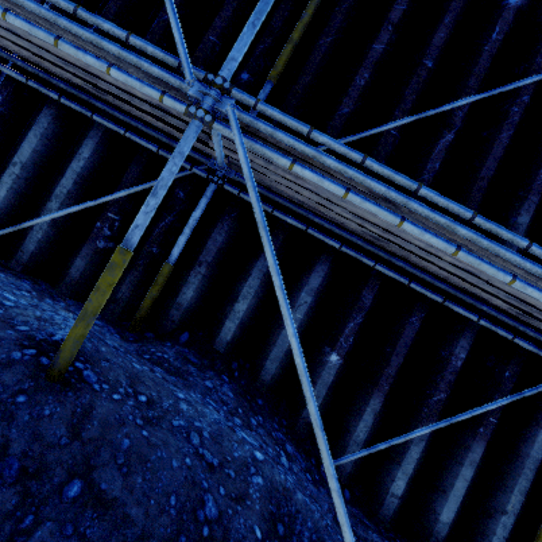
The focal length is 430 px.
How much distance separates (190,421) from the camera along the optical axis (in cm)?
272

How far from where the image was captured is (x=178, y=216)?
4.04 m

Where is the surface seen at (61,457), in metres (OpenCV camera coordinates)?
(-0.99, 0.88, 2.05)

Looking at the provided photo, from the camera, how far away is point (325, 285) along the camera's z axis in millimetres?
4146

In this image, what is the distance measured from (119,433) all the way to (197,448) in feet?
1.62

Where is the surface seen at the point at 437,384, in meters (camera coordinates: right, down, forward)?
(1.52, 1.04, 4.13)

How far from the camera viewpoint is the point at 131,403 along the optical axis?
253 cm

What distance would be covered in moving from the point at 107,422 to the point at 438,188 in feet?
11.9

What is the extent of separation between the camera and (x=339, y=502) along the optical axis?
7.69 ft

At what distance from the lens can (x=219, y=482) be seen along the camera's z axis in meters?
2.50

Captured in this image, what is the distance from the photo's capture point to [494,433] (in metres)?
4.20

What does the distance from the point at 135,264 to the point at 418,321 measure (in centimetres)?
269

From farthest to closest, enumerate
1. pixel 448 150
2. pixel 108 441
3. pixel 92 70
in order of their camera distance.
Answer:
pixel 448 150, pixel 92 70, pixel 108 441

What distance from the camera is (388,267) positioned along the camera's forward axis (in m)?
4.14

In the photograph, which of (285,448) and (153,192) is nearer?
(153,192)

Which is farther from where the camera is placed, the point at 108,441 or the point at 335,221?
the point at 335,221

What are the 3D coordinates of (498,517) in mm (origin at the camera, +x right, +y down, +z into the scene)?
(2027, 2194, 4138)

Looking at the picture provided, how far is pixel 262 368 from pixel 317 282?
943 mm

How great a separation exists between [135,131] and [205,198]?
107 cm

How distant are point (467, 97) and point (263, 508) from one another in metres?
3.96

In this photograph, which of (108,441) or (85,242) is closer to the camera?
(108,441)

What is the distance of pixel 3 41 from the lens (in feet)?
11.4

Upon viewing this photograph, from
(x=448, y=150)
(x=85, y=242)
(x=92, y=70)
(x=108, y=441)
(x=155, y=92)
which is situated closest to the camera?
(x=108, y=441)
